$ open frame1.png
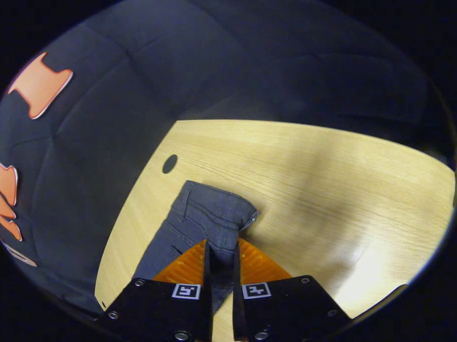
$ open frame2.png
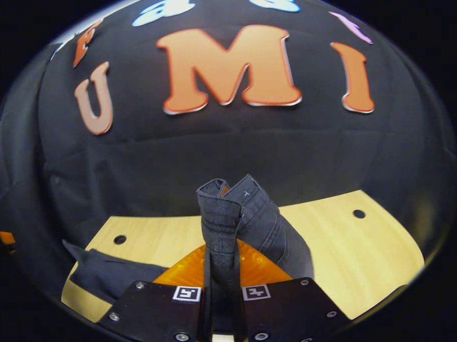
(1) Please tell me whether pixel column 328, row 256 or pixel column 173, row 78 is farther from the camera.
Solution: Pixel column 173, row 78
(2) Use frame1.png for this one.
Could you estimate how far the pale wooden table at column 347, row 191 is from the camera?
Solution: Around 0.127 m
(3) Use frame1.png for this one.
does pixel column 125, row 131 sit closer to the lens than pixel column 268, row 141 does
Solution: No
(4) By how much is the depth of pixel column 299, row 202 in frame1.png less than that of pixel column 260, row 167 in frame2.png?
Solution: 0.358 m
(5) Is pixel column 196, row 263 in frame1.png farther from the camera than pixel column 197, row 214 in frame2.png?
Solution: No
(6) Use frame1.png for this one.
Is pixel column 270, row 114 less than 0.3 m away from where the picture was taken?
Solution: No
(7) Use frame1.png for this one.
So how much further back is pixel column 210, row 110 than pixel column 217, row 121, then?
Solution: Around 0.207 m
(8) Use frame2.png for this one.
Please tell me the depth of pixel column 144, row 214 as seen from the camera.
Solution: Around 0.552 m
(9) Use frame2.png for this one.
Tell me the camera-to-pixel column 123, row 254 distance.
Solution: Around 0.320 m
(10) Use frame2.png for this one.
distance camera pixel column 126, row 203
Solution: Around 0.535 m
